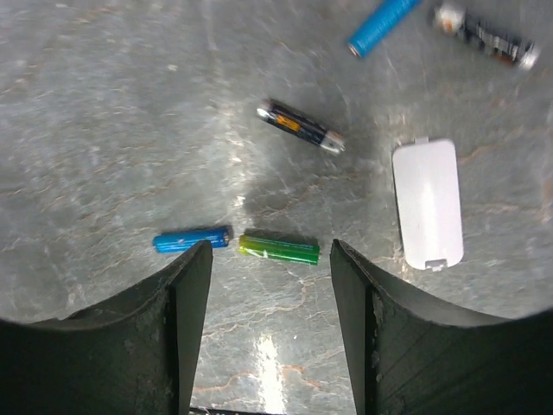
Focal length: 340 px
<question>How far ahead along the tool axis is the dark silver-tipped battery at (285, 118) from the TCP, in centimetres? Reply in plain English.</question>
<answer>Approximately 4.8 cm.</answer>
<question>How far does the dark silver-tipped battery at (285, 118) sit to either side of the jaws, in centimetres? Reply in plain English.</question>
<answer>It comes to 0.8 cm right.</answer>
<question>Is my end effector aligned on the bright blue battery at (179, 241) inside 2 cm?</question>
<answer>No.</answer>
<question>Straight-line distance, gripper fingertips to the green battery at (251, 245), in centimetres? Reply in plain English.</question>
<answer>I estimate 3.0 cm.</answer>
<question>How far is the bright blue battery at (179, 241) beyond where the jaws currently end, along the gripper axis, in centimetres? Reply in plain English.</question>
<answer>Around 2.2 cm forward.</answer>
